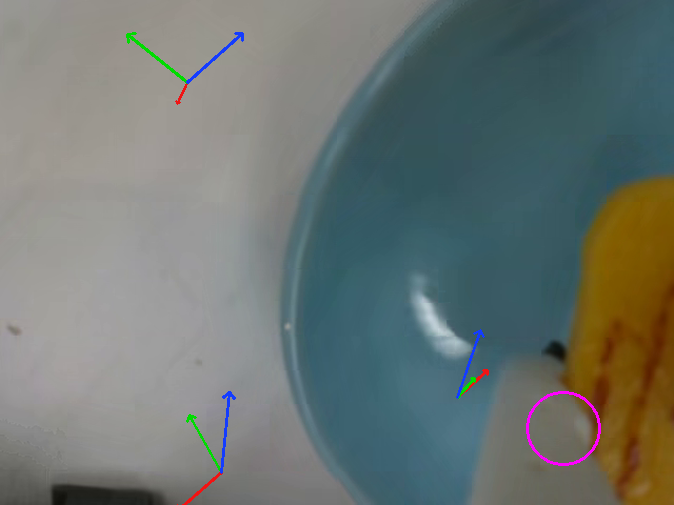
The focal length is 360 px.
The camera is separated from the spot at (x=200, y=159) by 4.8 in.
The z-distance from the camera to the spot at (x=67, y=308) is 5.3 in.
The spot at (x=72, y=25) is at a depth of 4.1 in.
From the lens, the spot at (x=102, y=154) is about 4.7 in away.
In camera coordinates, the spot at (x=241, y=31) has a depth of 4.3 in.
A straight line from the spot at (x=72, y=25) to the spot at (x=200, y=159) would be 2.0 in long.
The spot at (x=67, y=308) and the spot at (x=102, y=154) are 2.3 in apart.
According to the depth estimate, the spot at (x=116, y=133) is 4.6 in from the camera.
